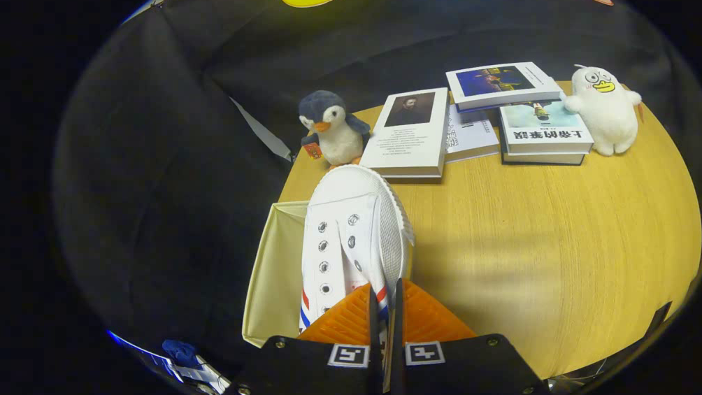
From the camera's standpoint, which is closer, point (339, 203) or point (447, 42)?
point (339, 203)

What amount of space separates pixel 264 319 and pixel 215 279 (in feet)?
2.202

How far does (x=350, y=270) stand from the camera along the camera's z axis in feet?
0.474

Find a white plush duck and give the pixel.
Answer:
(605, 109)

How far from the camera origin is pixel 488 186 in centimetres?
35.8

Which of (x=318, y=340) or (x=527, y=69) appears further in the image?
(x=527, y=69)

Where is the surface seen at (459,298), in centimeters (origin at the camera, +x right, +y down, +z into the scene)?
(15.9, 18.0, 28.9)

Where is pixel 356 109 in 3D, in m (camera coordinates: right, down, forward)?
(0.010, -0.381, 0.810)

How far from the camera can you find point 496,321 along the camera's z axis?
0.238 m

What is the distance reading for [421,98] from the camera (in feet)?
1.626

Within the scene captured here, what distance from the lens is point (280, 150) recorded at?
110.3 cm

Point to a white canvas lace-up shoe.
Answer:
(352,242)

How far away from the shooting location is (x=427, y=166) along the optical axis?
1.217ft

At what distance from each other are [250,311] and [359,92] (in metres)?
0.787

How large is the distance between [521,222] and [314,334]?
357 millimetres

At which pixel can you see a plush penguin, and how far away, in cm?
(331,128), 47.4 cm

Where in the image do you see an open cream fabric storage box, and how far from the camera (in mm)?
[275,277], 324 mm

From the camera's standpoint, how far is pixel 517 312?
22.7 centimetres

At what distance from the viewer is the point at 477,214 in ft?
1.128

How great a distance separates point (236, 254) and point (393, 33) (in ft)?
3.595
